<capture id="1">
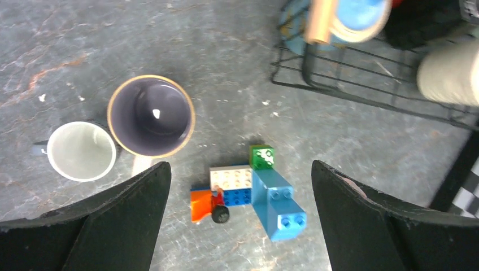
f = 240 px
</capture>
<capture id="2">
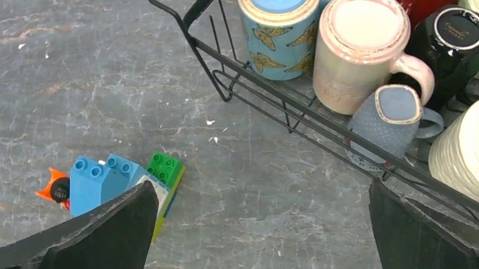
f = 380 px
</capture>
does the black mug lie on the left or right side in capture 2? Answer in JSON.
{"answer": "right"}
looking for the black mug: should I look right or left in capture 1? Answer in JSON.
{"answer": "left"}
